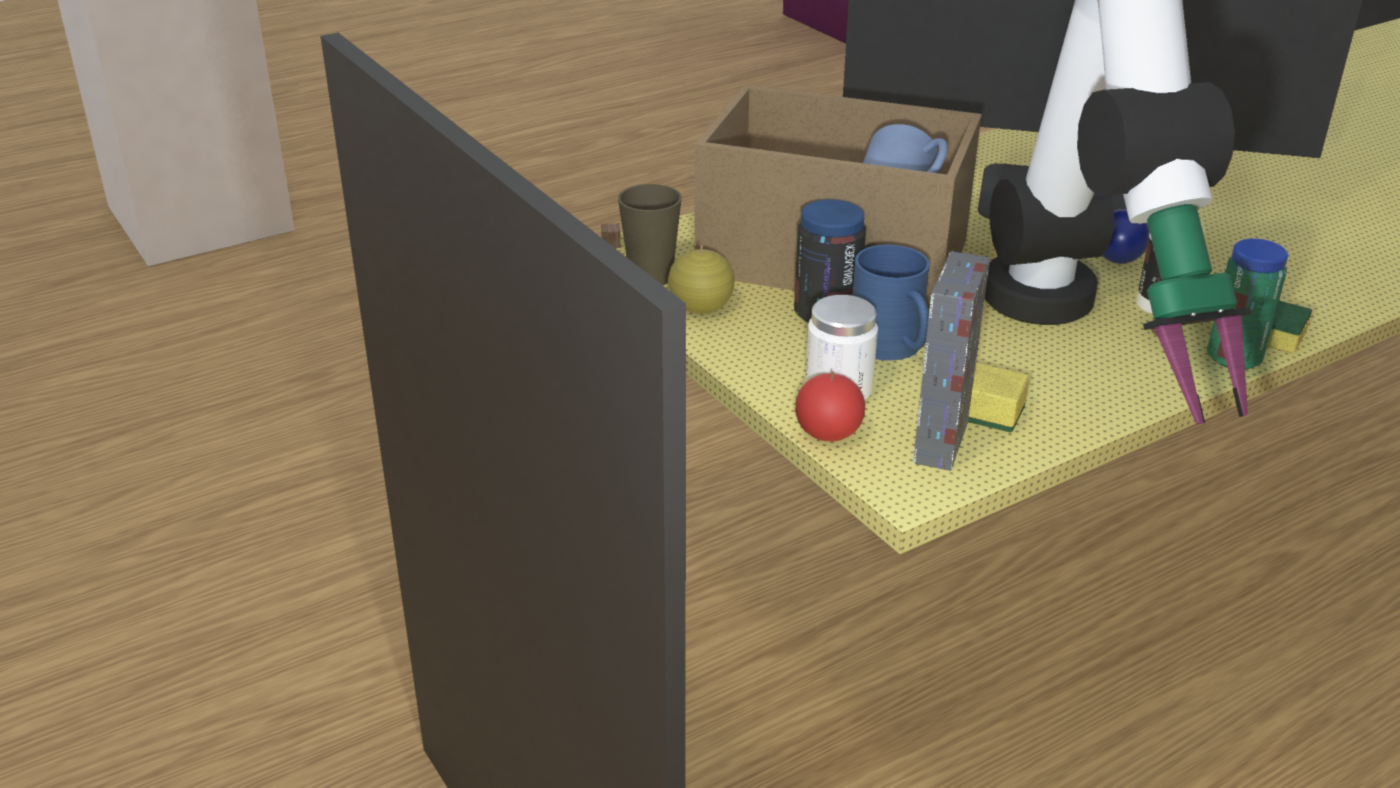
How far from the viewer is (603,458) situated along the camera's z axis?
3.808 feet

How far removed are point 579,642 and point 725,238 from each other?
551 millimetres

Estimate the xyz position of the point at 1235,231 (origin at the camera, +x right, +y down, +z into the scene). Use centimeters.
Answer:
(69.4, -21.1, 181.4)

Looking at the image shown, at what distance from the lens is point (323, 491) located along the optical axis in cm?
259.1

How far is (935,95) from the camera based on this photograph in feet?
6.060

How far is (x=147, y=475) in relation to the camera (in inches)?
103.49

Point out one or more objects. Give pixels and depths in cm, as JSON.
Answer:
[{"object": "cube", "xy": [611, 234], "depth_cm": 175.2}, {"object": "ball", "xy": [1126, 239], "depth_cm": 169.3}]

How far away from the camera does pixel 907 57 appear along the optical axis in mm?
1829

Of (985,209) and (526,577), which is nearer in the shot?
(526,577)

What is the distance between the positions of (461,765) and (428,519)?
41.6cm

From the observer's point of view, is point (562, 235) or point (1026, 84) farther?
point (1026, 84)

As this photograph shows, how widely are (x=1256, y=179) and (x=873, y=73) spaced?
0.569 metres

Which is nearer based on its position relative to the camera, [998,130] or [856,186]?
[856,186]

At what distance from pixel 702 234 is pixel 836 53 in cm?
310.4

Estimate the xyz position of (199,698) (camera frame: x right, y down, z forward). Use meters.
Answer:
(-0.768, 0.467, 2.149)

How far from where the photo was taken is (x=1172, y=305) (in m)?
1.268

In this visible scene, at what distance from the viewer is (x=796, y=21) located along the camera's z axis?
487.2 cm

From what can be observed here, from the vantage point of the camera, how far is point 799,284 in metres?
1.590
